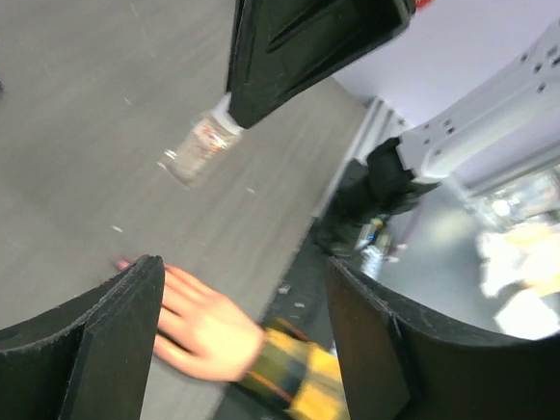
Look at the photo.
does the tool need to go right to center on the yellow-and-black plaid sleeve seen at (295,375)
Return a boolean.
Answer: True
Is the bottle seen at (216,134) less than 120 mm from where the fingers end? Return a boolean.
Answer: True
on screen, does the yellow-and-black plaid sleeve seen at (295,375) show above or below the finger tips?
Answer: Below
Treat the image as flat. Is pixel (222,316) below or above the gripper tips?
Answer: Below
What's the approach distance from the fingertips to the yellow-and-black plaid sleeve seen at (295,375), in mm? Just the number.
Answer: 40
